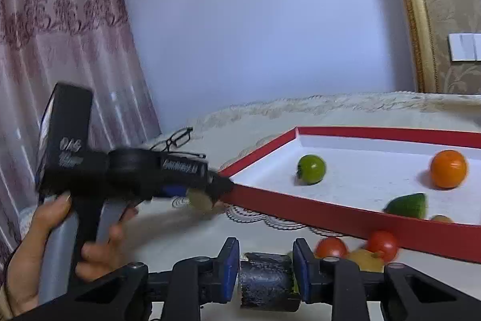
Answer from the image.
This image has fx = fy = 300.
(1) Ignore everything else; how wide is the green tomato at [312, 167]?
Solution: Around 3.3 centimeters, I'd say.
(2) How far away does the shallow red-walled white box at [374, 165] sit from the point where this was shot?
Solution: Looks like 36.3 centimeters.
